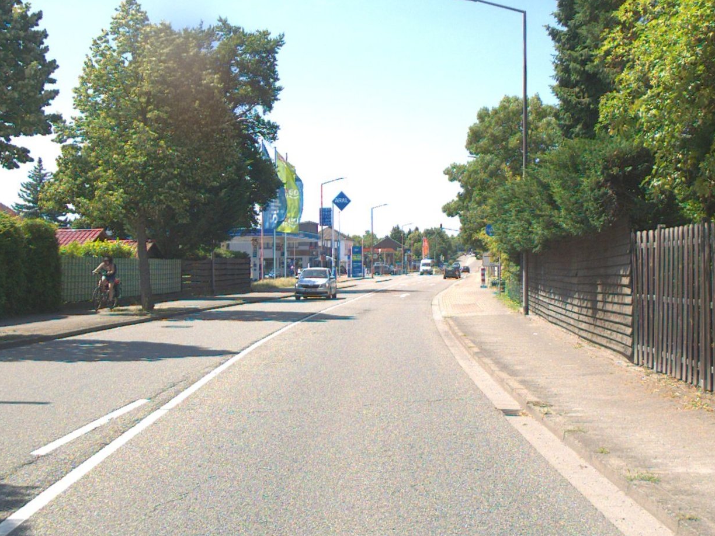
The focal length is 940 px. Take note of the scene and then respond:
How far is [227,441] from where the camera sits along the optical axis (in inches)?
317

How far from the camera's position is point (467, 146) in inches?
2083

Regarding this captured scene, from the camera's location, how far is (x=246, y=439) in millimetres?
8086

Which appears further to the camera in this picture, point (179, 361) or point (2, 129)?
point (2, 129)

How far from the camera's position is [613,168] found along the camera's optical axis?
13.5 m

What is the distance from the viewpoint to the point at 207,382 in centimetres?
1212

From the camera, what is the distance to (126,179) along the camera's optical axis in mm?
30483

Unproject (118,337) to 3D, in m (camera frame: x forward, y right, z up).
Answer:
(19.26, -4.87, -1.35)

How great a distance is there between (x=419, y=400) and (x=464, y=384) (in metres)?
1.68

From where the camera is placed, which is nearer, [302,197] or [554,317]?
[554,317]

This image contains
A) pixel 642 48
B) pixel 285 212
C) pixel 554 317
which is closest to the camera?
pixel 642 48

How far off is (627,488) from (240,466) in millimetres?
2804

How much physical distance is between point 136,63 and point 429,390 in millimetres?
20649

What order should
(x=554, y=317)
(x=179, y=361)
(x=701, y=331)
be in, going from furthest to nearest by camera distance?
(x=554, y=317) → (x=179, y=361) → (x=701, y=331)

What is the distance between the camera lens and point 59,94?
56.2 feet

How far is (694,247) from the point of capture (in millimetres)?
11221

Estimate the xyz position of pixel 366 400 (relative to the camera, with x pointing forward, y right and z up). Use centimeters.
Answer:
(1073, 11, -144)

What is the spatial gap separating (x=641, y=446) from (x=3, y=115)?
1370 centimetres

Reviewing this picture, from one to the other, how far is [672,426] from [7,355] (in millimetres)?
10900

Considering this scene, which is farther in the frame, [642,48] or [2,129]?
[2,129]

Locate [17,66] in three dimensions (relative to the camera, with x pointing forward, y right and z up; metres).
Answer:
(16.63, -5.99, 3.38)

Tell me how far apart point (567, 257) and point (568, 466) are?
44.8 feet

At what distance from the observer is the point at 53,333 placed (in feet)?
64.3
